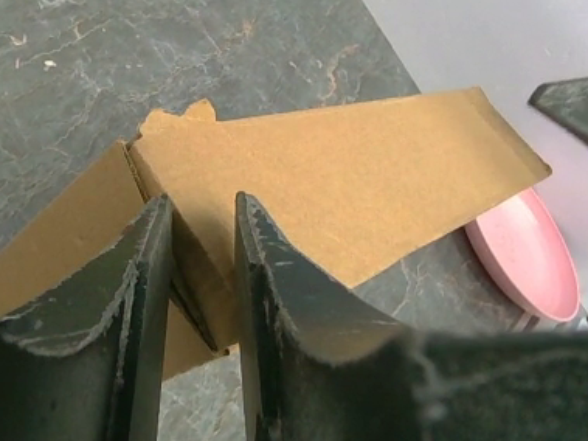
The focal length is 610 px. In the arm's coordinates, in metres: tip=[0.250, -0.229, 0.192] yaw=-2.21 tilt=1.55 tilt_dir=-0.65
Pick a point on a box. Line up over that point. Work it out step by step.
Box: at (365, 180)
Going straight down, the gripper lands at: (200, 212)
Gap right in the picture ≈ 0.066 m
Gap up in the picture ≈ 0.035 m
Picture right, in the arm's axes = (cos(yaw), sin(yaw)) = (cos(-2.21), sin(-2.21)) = (-0.597, -0.803)
Picture up, in the arm's axes = (-sin(yaw), cos(yaw)) = (0.803, -0.597)
Move = gap right * picture right + gap up * picture up = 0.066 * (-0.597, -0.803) + 0.035 * (0.803, -0.597) = (-0.011, -0.074) m
Target = tip + move = (0.250, -0.229) + (-0.011, -0.074) = (0.239, -0.303) m
Distance to move = sqrt((-0.011)^2 + (-0.074)^2) = 0.075 m
Lined up already (within 0.02 m)? 0.075 >= 0.02, so no
